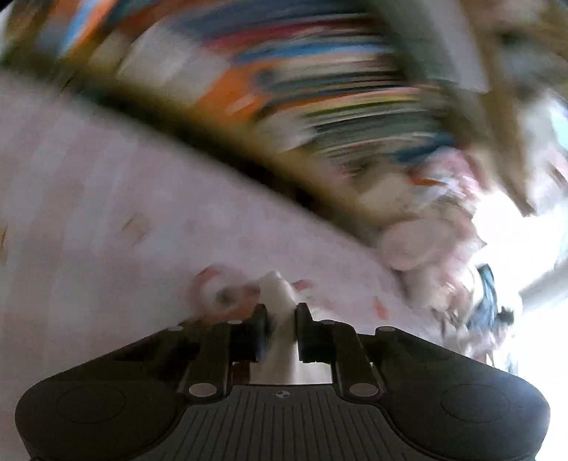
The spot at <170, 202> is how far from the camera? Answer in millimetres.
Roughly 191 mm.

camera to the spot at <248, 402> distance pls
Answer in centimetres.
Roughly 5.2 cm.

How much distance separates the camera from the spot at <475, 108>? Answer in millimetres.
Roughly 361 mm.

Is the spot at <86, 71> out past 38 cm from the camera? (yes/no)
No.

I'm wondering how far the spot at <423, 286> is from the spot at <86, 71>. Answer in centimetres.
Roughly 53.3 cm.

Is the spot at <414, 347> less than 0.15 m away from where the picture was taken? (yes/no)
Yes.

